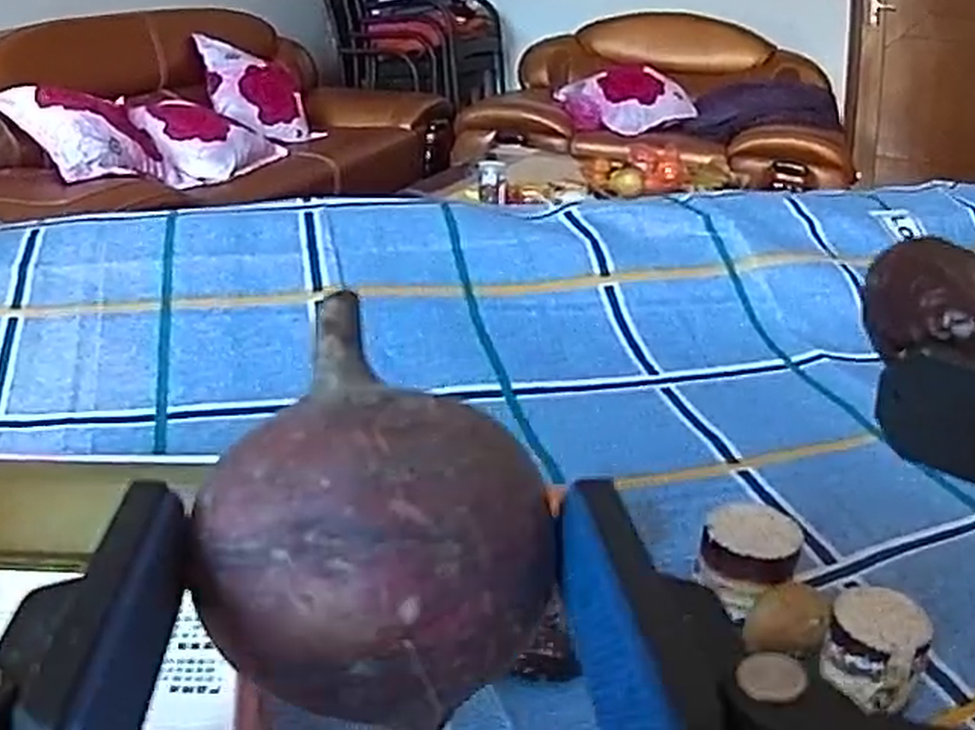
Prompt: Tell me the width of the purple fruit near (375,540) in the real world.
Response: About 4.3 centimetres.

